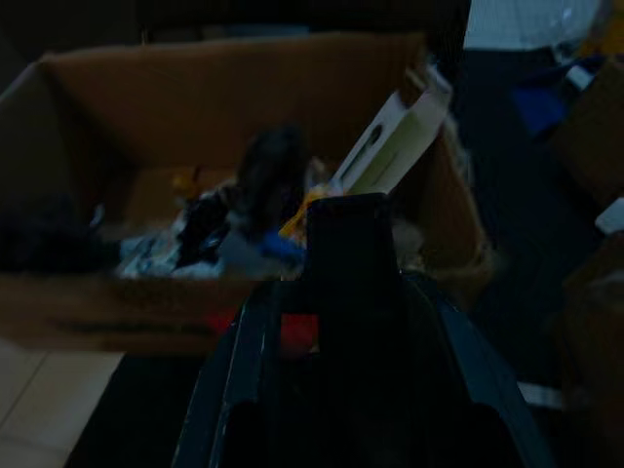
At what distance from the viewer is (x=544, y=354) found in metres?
0.781

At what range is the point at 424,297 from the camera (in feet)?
0.286

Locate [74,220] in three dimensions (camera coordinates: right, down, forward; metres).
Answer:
(-0.254, -0.008, 0.434)

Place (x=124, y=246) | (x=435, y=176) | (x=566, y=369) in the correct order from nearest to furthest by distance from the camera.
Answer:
(x=435, y=176) → (x=124, y=246) → (x=566, y=369)

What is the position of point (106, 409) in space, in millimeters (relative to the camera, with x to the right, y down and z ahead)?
(-413, 368, 815)

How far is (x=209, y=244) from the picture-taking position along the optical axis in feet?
1.452

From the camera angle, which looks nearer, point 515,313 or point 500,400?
point 500,400

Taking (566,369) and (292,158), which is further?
(566,369)

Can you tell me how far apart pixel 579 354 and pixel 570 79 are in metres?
0.993

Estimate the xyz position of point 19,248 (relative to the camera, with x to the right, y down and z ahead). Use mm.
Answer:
(-289, 19, 401)

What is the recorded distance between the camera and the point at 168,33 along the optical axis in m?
0.566

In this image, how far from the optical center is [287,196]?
419 millimetres

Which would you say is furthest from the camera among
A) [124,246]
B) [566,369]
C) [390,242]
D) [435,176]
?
[566,369]

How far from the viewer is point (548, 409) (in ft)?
2.372

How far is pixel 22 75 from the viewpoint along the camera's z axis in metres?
0.466

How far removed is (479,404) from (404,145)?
1.177 ft

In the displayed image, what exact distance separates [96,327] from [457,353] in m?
0.378

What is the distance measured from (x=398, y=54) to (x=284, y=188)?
0.717ft

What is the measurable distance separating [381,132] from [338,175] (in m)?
0.085

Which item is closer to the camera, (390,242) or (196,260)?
(390,242)

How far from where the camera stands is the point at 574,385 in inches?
26.58

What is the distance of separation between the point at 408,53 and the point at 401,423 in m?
0.471

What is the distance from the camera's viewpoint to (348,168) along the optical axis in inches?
18.77
